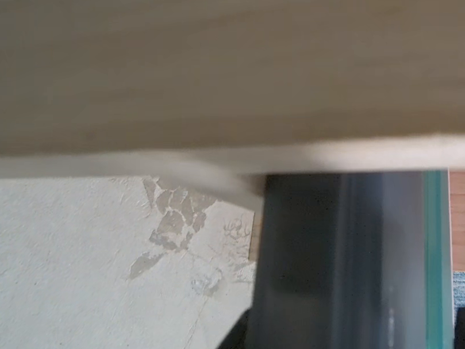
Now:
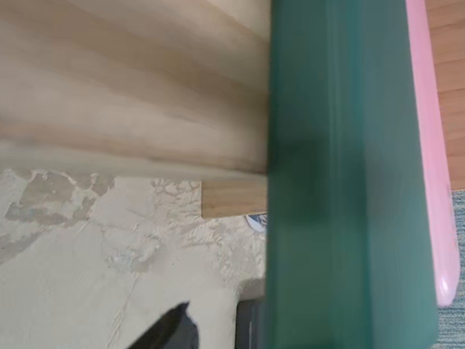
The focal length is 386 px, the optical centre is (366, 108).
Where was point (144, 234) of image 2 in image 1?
[214, 266]
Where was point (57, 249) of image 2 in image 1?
[169, 268]
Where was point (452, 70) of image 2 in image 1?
[460, 178]
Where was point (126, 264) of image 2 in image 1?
[201, 288]
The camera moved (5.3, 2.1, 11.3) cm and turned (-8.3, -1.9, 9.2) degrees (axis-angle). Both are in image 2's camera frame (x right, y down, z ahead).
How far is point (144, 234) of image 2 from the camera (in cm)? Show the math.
Match in image 1: (214, 266)
Lens distortion: small, but non-square pixels can throw off triangulation
Estimated depth ~ 29.7 cm
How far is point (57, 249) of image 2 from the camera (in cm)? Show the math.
Match in image 1: (169, 268)
Lens distortion: small, but non-square pixels can throw off triangulation
Estimated depth ~ 23.9 cm
